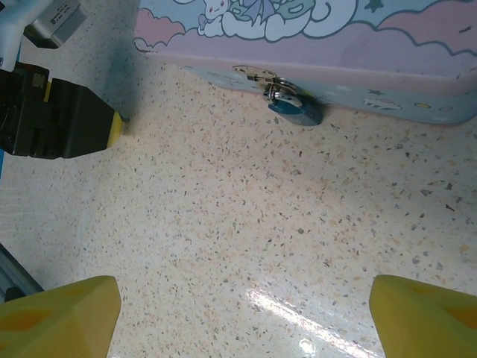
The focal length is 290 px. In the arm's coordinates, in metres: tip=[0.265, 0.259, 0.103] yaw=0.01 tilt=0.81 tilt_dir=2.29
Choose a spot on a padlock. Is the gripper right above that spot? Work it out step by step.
Padlock: at (296, 110)
Going straight down, the gripper lands at: (334, 257)
Error right in the image ≈ -0.007 m
Error up in the image ≈ 0.081 m
Image right, in the arm's axes = (cos(yaw), sin(yaw)) = (cos(0.01), sin(0.01)) = (1.000, 0.010)
Image up, in the arm's axes = (-sin(yaw), cos(yaw)) = (-0.010, 1.000)
Move = error right × image right + error up × image up = -0.007 × (1.000, 0.010) + 0.081 × (-0.010, 1.000) = (-0.008, 0.081) m
Goal = tip + move = (0.265, 0.259) + (-0.008, 0.081) = (0.257, 0.340) m
Distance to move = √((-0.008)² + 0.081²) = 0.081 m
Lined up (within 0.02 m)? 0.081 ≥ 0.02, so no
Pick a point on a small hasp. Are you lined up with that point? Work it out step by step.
Small hasp: at (253, 73)
Going straight down, the gripper lands at: (334, 257)
Error right in the image ≈ -0.012 m
Error up in the image ≈ 0.088 m
Image right, in the arm's axes = (cos(yaw), sin(yaw)) = (cos(0.01), sin(0.01)) = (1.000, 0.010)
Image up, in the arm's axes = (-sin(yaw), cos(yaw)) = (-0.010, 1.000)
Move = error right × image right + error up × image up = -0.012 × (1.000, 0.010) + 0.088 × (-0.010, 1.000) = (-0.013, 0.088) m
Goal = tip + move = (0.265, 0.259) + (-0.013, 0.088) = (0.252, 0.347) m
Distance to move = √((-0.013)² + 0.088²) = 0.089 m
Lined up (within 0.02 m)? 0.089 ≥ 0.02, so no
